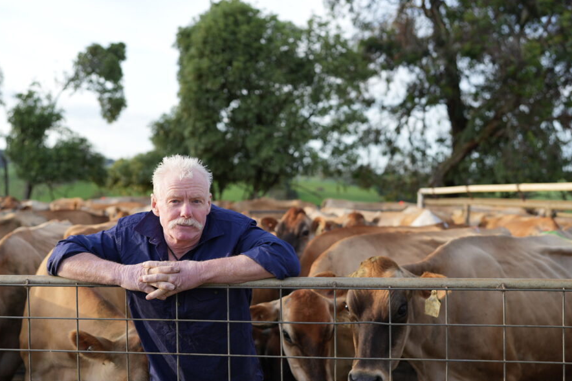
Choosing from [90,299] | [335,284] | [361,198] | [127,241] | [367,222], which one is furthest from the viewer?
[361,198]

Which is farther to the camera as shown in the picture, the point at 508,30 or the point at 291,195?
the point at 291,195

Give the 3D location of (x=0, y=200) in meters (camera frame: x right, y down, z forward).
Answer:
(-10.57, 0.39, 21.02)

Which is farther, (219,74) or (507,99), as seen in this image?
(219,74)

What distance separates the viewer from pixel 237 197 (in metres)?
63.0

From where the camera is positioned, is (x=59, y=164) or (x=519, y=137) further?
(x=59, y=164)

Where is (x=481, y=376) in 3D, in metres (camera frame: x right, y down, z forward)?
(1.59, 1.51, 4.53)

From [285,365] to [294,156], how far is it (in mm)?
21734

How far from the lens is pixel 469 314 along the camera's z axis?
15.1ft

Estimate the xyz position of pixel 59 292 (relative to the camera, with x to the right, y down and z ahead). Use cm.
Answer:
(-192, 87, 479)

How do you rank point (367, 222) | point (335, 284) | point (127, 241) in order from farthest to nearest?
1. point (367, 222)
2. point (127, 241)
3. point (335, 284)

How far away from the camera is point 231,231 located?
118 inches

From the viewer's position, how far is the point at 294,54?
2719 centimetres

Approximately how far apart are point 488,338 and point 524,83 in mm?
19035

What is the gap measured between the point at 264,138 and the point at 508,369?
2185 cm

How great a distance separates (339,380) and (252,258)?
3.03m

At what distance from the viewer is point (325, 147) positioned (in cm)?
2680

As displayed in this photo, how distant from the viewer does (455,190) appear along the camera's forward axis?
37.7ft

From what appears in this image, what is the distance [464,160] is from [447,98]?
287cm

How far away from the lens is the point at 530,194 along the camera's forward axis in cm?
2330

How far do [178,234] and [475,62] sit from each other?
73.9 ft

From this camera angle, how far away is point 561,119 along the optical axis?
21714mm

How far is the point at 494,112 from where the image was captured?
23430 mm
